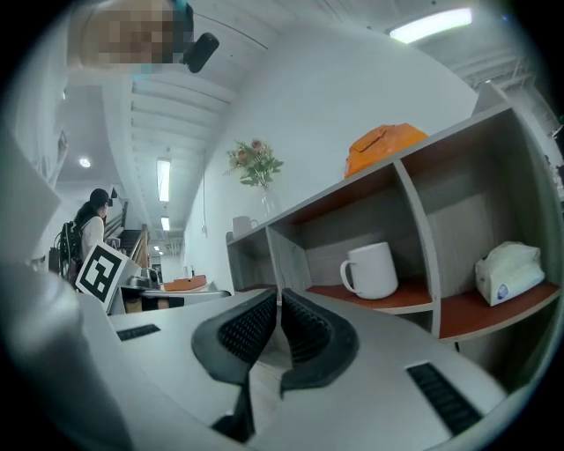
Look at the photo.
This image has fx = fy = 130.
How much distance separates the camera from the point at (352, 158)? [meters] about 0.221 meters
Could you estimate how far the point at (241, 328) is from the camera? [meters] about 0.061 meters
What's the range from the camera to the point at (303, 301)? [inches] about 3.2 inches
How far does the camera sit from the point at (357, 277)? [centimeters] about 21.8 centimeters
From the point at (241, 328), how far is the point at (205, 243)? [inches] about 63.8 inches
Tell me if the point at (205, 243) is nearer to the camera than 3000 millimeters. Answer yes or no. yes
